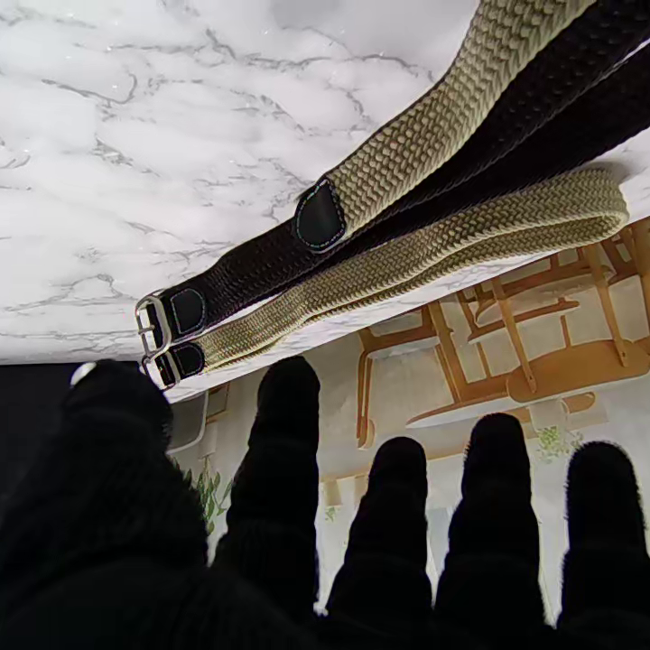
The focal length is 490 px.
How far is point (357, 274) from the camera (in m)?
0.359
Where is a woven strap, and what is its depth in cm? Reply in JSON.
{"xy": [577, 201], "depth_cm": 30.1}
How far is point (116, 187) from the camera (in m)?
0.221
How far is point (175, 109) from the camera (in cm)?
18.3
